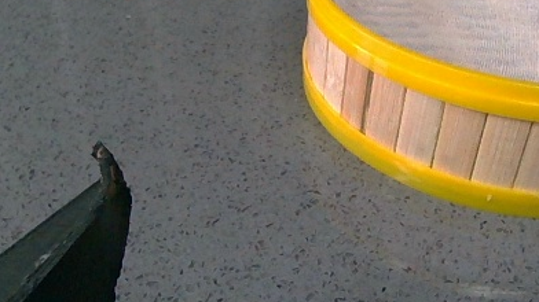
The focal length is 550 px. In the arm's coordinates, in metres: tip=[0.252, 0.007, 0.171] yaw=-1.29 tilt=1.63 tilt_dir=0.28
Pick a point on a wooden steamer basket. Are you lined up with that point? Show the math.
Wooden steamer basket: at (475, 139)
Where the gripper would land if lowered vertically: below the picture
Error right in the picture ≈ 0.063 m
Error up in the picture ≈ 0.107 m
Picture right, in the arm's axes = (cos(yaw), sin(yaw)) = (cos(-1.29), sin(-1.29)) = (0.277, -0.961)
Picture up, in the arm's axes = (-sin(yaw), cos(yaw)) = (0.961, 0.277)
Move = error right × picture right + error up × picture up = 0.063 × (0.277, -0.961) + 0.107 × (0.961, 0.277) = (0.120, -0.031) m
New position = tip + move = (0.252, 0.007) + (0.120, -0.031) = (0.372, -0.024) m
Length of the move = √(0.120² + (-0.031)²) = 0.124 m
Lined up (within 0.02 m)? 0.124 ≥ 0.02, so no
